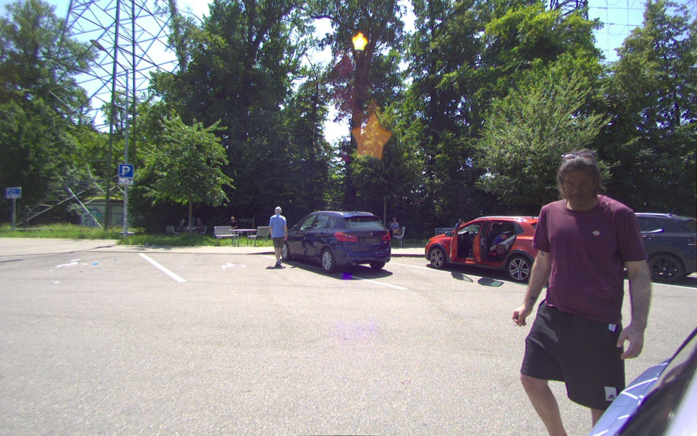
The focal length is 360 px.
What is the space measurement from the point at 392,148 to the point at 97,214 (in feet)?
113

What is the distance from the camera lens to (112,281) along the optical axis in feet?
25.6

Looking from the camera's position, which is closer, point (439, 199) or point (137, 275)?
point (137, 275)

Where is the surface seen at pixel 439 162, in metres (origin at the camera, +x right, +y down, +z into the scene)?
(7.28, -3.75, 27.49)

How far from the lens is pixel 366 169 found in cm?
1841

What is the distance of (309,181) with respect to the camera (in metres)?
30.5

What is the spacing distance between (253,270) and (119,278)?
303 centimetres

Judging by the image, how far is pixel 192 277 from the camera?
27.7 ft

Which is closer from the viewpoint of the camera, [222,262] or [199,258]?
[222,262]

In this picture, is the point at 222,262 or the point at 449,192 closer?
the point at 222,262

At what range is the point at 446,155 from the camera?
1075 inches

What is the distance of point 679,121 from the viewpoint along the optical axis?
22.3 metres

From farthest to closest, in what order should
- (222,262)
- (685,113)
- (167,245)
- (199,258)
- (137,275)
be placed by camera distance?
(685,113) → (167,245) → (199,258) → (222,262) → (137,275)

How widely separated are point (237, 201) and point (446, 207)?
51.0ft

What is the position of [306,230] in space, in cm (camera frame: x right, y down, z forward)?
(-108, 45, 1037)

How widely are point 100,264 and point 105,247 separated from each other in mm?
5585

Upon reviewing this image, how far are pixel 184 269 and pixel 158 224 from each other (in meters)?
23.7

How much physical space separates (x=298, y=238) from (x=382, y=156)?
8692 millimetres

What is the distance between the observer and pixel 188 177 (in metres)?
17.9

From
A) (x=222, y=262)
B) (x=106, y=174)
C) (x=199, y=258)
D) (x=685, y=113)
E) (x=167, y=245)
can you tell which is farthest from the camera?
(x=106, y=174)

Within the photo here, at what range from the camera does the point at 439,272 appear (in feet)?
30.5

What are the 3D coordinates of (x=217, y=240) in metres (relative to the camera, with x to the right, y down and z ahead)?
(-6.83, 1.39, 19.47)

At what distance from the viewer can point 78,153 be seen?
51.7 m
